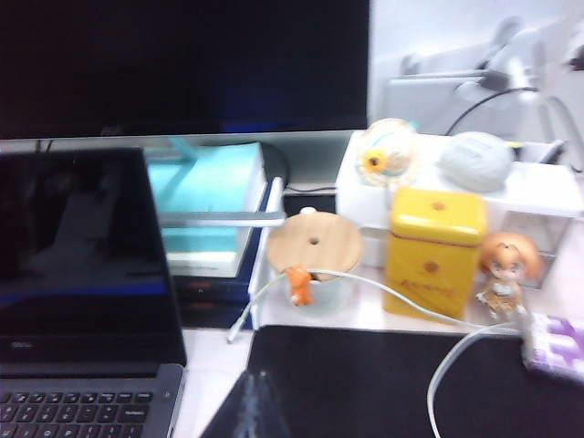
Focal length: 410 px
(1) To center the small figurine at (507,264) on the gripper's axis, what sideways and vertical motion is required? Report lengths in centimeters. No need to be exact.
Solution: Right by 21 cm, down by 17 cm
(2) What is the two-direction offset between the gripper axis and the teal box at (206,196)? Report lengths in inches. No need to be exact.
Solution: Left by 4 in, down by 6 in
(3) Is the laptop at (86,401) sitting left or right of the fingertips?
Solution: Left
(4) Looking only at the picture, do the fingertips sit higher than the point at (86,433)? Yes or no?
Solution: Yes
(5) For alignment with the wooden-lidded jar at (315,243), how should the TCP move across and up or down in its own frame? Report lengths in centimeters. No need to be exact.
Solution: Right by 2 cm, down by 18 cm
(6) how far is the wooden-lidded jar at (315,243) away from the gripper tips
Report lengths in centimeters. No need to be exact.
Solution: ~35 cm
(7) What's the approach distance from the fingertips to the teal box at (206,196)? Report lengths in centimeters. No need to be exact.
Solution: ~36 cm
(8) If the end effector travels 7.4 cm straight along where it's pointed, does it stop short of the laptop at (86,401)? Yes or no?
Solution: Yes
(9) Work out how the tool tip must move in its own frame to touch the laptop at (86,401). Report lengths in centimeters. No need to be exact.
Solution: Left by 19 cm, down by 26 cm, forward by 17 cm
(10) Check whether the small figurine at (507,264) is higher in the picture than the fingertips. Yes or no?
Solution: Yes
